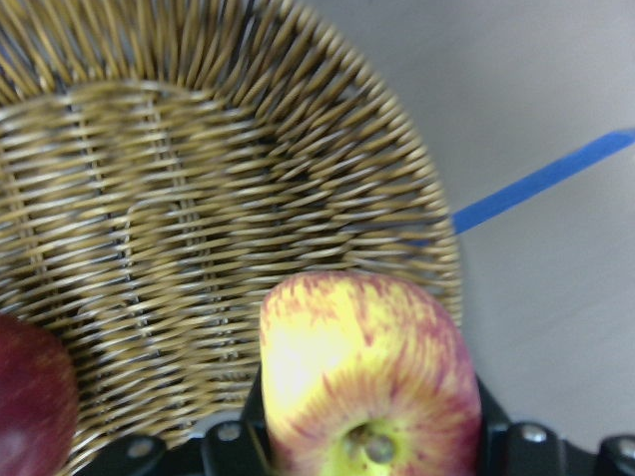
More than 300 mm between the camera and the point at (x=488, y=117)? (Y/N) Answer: N.
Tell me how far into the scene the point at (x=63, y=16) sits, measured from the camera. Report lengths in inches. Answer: About 6.0 in.
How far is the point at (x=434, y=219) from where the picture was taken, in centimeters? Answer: About 16.5 cm.
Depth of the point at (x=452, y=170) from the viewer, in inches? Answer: About 8.0 in.
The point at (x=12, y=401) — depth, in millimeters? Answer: About 145 mm.
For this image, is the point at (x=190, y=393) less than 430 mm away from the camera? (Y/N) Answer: Y.
